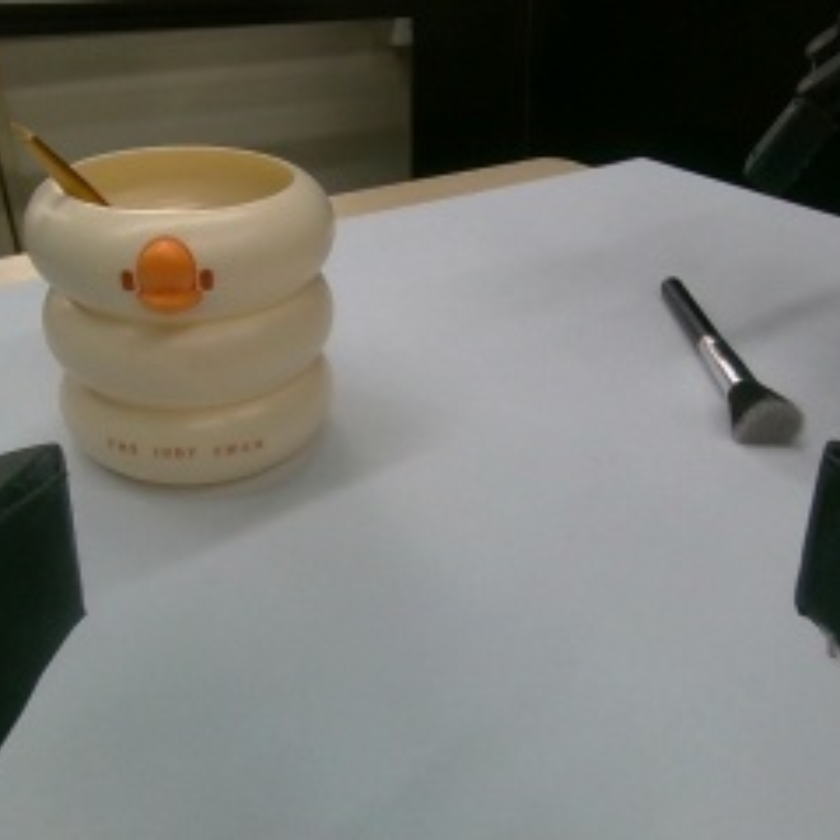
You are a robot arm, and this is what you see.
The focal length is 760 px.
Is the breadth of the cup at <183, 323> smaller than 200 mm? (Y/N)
Y

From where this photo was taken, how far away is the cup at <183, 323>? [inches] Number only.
9.3

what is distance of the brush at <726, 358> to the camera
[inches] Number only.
13.5

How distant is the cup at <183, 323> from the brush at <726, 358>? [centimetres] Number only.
24.6

